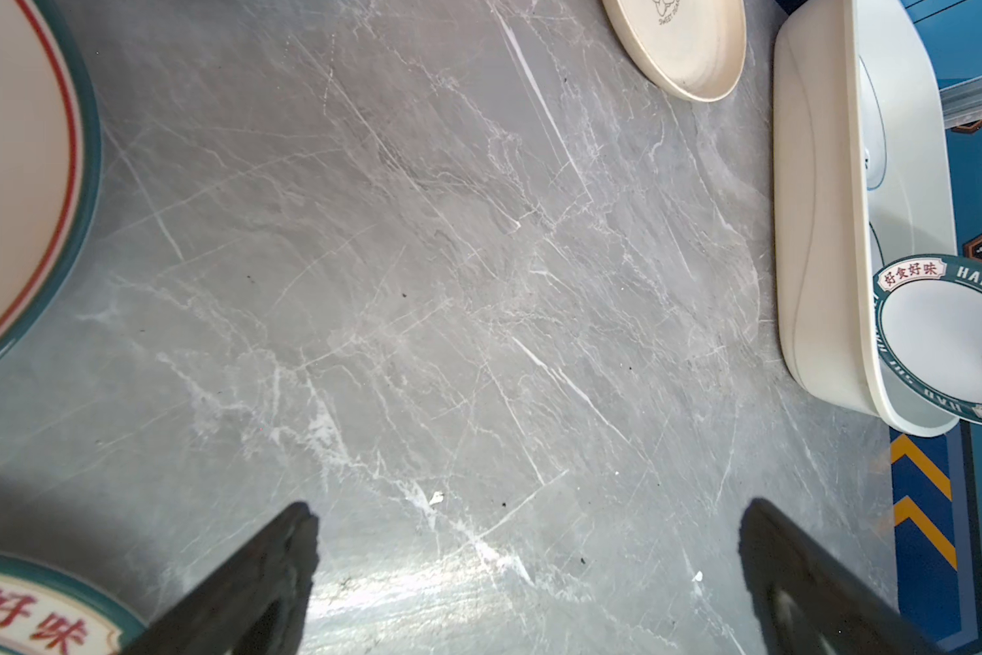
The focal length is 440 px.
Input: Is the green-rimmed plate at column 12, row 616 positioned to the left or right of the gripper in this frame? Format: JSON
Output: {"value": "left"}
